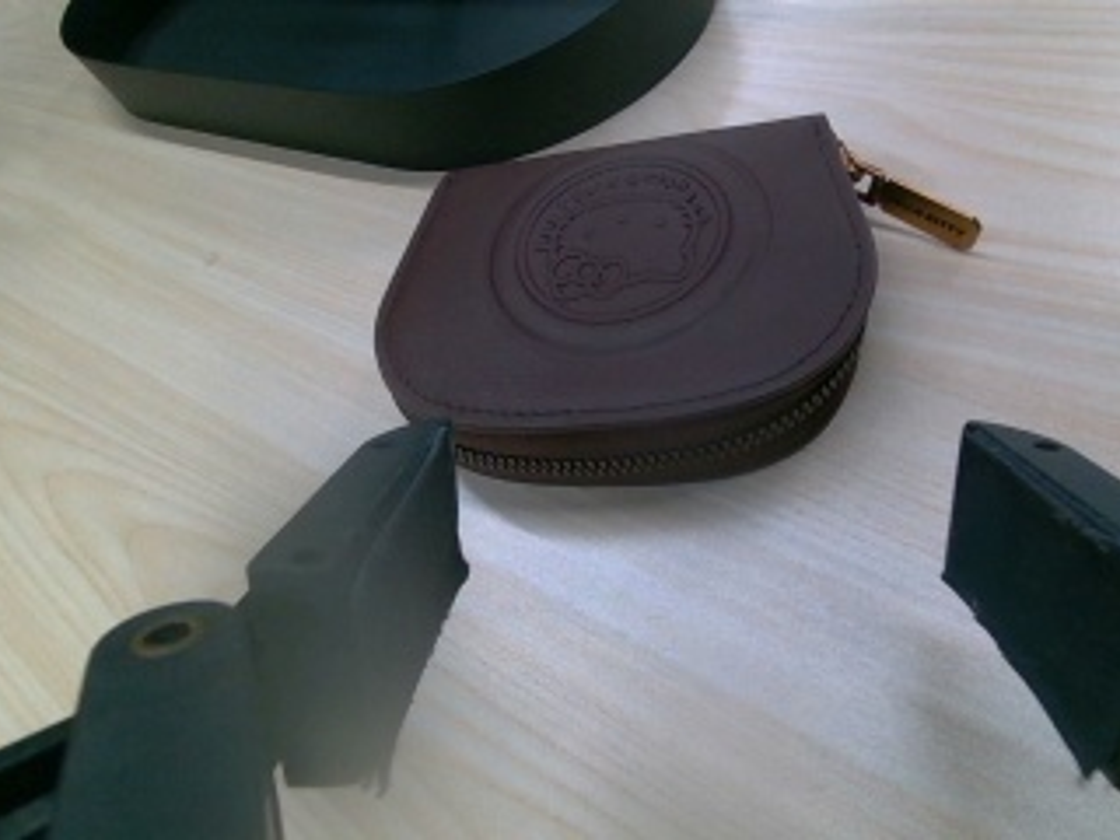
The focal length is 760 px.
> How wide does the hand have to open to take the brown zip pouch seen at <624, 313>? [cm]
The real width of the brown zip pouch seen at <624, 313> is roughly 10.5 cm.
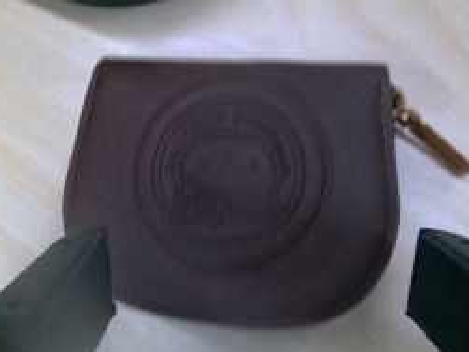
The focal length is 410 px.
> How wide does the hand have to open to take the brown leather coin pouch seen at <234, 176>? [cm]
The real width of the brown leather coin pouch seen at <234, 176> is roughly 10.6 cm.
